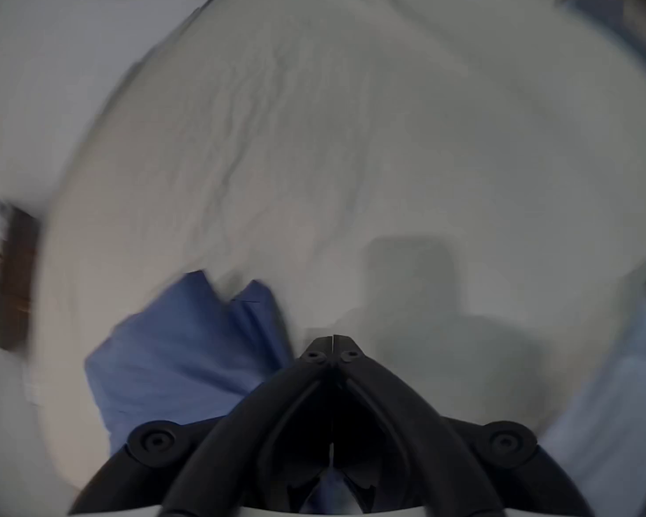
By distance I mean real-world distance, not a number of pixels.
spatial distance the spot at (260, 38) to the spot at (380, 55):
23 cm
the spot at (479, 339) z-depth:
12 cm
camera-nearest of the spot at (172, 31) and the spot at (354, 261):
The spot at (354, 261)
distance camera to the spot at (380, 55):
20 cm
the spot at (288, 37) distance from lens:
27 cm
